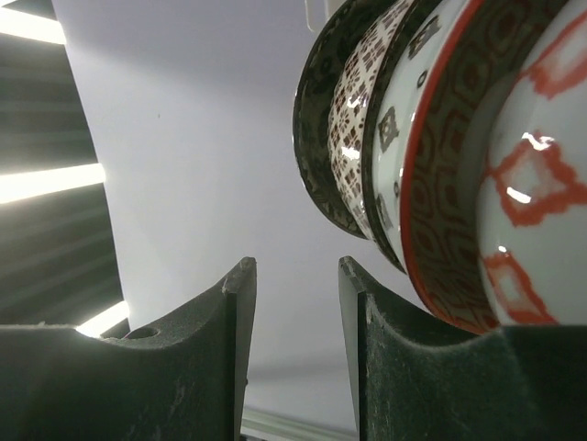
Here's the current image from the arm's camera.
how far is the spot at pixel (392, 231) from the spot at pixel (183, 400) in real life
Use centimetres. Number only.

6.1

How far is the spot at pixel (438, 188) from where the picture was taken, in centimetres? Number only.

7.7

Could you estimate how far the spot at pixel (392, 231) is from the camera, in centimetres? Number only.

9.3

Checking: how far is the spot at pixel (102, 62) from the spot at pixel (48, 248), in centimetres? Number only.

127.7

